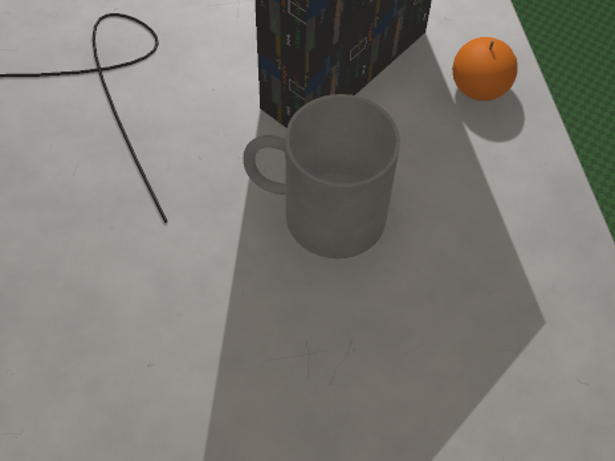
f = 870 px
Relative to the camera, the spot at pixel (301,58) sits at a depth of 27.8 inches.
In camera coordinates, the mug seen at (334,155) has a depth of 29.7 inches.
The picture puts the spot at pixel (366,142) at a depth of 28.5 inches.
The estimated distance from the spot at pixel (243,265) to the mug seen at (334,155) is 4.9 inches.
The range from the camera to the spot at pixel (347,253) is 28.8 inches.
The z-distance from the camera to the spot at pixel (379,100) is 32.5 inches.
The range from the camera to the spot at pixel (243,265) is 28.9 inches.
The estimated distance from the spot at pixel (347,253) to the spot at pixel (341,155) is 3.4 inches.
